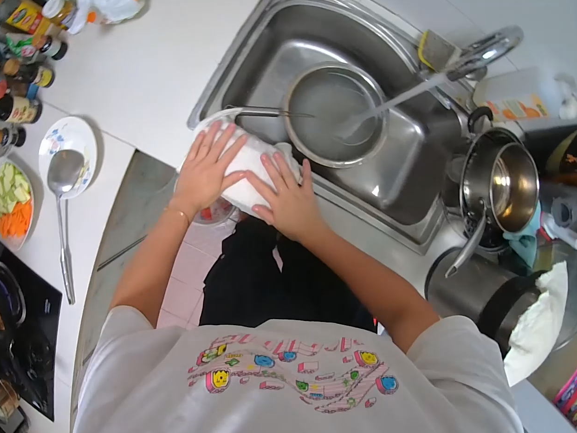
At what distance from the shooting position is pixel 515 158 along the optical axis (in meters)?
0.525

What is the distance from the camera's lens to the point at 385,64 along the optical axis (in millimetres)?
623

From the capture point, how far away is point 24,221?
1.472ft

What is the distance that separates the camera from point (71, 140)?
1.530 feet

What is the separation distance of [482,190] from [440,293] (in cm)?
24.3

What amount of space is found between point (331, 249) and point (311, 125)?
0.368 metres

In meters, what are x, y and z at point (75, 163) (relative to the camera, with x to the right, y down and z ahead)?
(-0.452, -0.119, 0.475)

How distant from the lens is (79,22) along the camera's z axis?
0.315m

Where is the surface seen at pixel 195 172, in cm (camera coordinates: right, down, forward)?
(-16.6, -8.0, 48.6)

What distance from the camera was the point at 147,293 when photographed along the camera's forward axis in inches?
13.20

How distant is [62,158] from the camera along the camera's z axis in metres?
0.460

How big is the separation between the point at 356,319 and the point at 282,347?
0.237m

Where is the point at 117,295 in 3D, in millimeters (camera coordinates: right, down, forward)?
(-235, 108, 330)

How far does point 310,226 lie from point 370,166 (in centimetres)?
47.5

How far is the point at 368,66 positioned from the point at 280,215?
467mm

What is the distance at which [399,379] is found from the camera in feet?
0.708

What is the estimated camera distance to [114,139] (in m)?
0.489

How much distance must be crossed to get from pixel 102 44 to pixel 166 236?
520 mm
